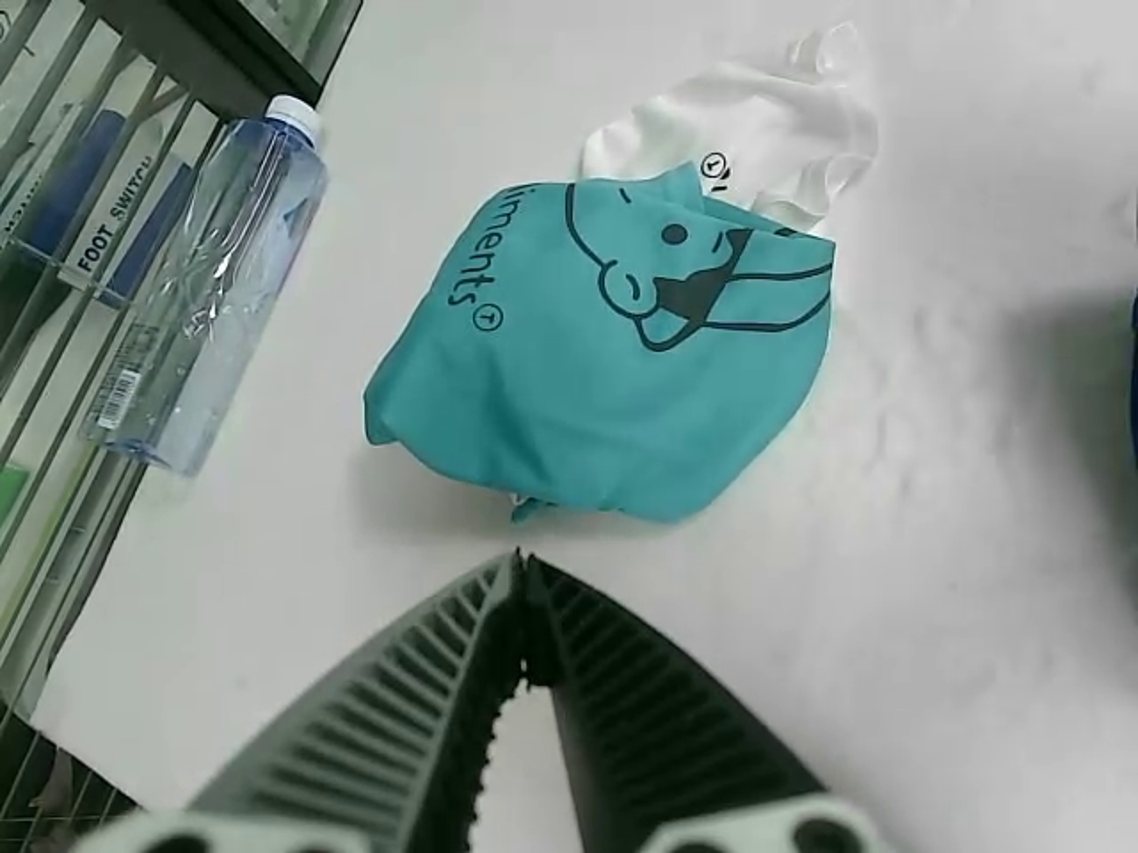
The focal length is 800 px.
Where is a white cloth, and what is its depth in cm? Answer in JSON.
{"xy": [779, 137], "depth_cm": 35.9}
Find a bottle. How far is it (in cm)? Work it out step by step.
Pixel: (164, 398)
Edges: (136, 458), (298, 102)
Span in pixels = √((298 - 136)² + (458 - 102)²) = 391 px
Real span ≈ 23.3 cm
Distance from the camera = focal length × real span / span in pixels = 800 × 23.3 / 391 = 47.7 cm
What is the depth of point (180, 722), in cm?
39.6
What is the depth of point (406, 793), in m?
0.083
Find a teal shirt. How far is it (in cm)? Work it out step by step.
Pixel: (614, 338)
Edges: (446, 257), (772, 436)
Span in pixels = √((772 - 446)² + (436 - 257)²) = 372 px
Real span ≈ 15.8 cm
Distance from the camera = focal length × real span / span in pixels = 800 × 15.8 / 372 = 34.0 cm
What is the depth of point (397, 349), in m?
0.328
